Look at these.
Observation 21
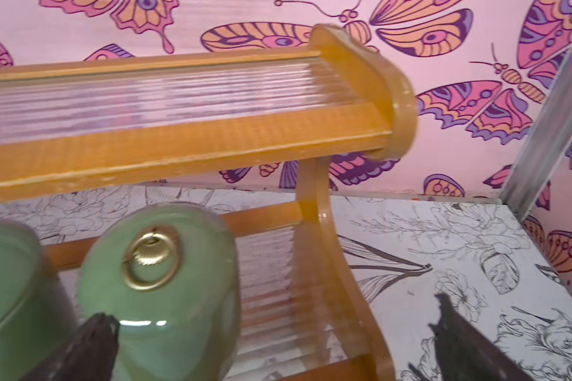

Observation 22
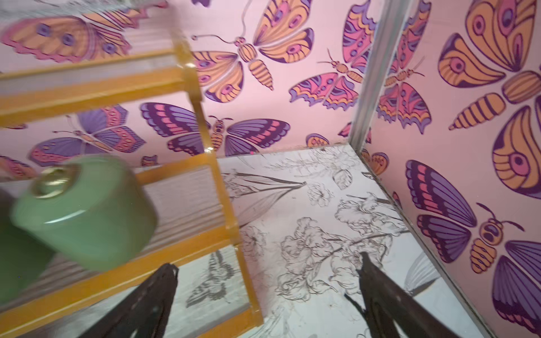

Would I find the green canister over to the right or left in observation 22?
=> left
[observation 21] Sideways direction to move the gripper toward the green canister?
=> left
